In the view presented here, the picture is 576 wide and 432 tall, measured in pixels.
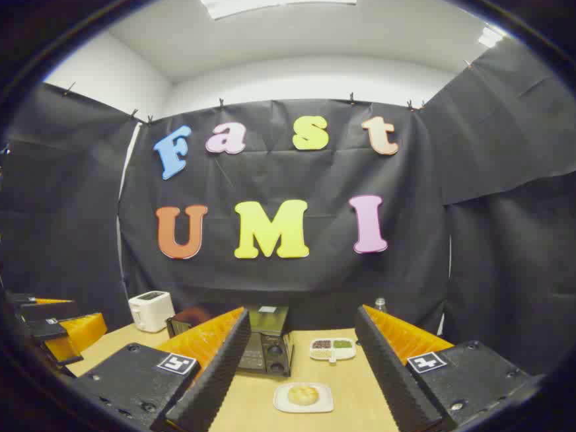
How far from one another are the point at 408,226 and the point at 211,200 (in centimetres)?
100.8

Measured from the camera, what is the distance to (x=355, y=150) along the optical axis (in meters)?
1.03

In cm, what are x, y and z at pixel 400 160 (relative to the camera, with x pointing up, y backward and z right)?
(34.4, -97.3, 59.2)

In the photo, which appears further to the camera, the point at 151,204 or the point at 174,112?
the point at 174,112

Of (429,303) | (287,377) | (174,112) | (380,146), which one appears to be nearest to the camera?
(287,377)

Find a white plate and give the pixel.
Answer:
[303, 397]

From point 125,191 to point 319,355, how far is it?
1.42 metres

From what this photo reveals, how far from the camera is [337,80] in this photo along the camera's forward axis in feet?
4.16

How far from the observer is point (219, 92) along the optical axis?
136.0 cm

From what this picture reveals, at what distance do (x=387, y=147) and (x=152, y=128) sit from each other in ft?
5.01

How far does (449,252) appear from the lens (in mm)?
829

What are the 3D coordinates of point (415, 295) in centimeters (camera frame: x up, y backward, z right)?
(-43.9, -82.5, 62.6)

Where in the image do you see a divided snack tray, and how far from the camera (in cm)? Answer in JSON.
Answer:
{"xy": [332, 347], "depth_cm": 56.5}

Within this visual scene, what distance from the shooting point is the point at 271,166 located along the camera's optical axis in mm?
1064

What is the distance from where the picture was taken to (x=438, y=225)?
2.862 feet

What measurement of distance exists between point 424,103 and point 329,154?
87.5 centimetres

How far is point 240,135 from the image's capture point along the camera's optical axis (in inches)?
42.92

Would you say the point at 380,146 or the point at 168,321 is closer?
the point at 168,321

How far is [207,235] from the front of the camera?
1.00 m
